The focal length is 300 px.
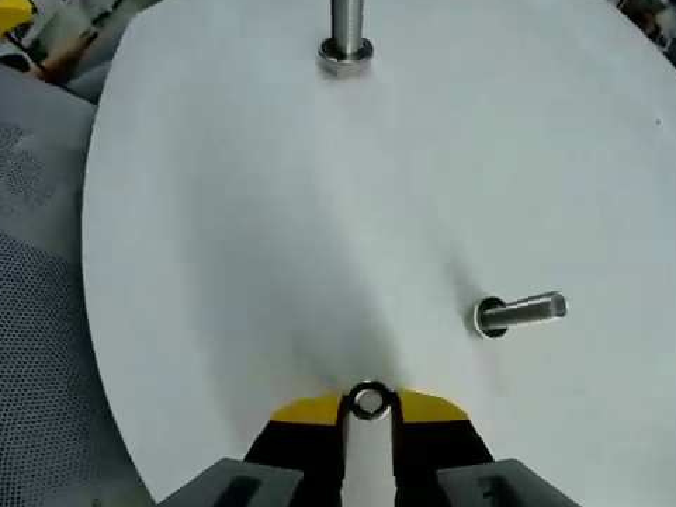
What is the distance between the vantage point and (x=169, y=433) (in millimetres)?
120

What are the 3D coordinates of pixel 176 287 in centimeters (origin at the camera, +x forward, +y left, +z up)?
(14.2, 8.7, -1.7)

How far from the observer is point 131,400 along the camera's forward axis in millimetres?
125

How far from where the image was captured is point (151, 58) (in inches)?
8.31

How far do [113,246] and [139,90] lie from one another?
0.503ft

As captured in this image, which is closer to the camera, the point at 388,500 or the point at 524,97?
the point at 388,500

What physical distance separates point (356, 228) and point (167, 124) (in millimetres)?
160

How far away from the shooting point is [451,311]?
0.435 ft

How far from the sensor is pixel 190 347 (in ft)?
0.436

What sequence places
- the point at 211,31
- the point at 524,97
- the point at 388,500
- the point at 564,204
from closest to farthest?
the point at 388,500 → the point at 564,204 → the point at 524,97 → the point at 211,31

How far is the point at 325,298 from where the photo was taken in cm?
13.7

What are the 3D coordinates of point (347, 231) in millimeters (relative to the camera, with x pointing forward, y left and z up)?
(146, -5, 11)

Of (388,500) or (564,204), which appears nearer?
(388,500)

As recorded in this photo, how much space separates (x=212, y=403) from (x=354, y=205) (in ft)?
0.407

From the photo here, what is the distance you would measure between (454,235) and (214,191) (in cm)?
13.3

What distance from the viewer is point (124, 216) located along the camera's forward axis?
6.17 inches

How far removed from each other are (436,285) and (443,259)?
14mm

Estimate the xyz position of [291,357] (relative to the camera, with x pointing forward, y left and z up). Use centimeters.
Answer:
(13.0, 2.2, -4.8)

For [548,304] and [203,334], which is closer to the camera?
[548,304]

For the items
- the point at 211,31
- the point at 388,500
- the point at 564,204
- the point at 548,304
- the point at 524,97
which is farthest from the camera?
the point at 211,31

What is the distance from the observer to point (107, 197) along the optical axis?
16.3 cm

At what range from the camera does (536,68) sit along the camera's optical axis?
7.28 inches

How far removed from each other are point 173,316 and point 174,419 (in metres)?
0.056
